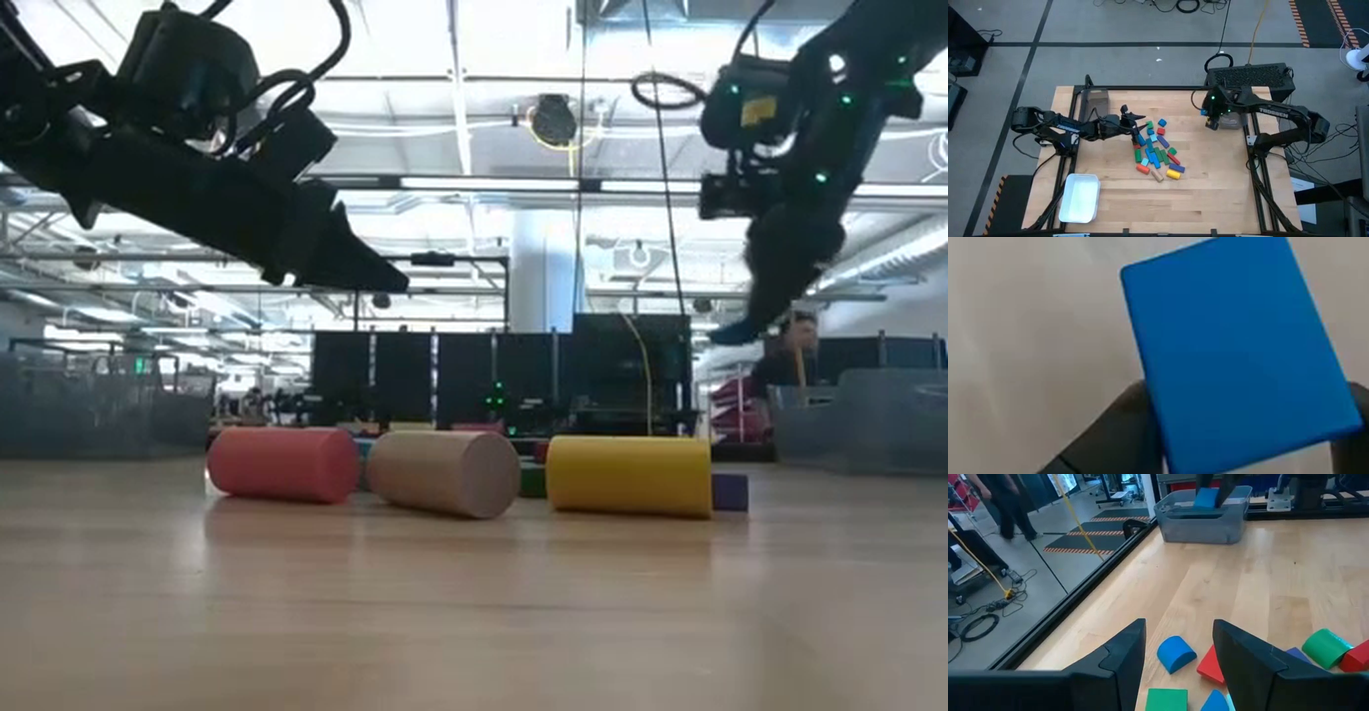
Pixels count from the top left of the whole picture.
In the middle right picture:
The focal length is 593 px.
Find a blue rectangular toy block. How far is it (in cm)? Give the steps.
Pixel: (1238, 348)
Endpoints: (1200, 243), (1269, 459)
Size in pixels = sqrt((1269 - 1200)^2 + (459 - 243)^2) = 227 px
Physical size: about 3.6 cm
Depth = focal length * physical size / size in pixels = 593 * 3.6 / 227 = 9.4 cm
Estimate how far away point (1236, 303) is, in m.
0.093
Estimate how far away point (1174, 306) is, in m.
0.093
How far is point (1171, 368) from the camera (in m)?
0.090
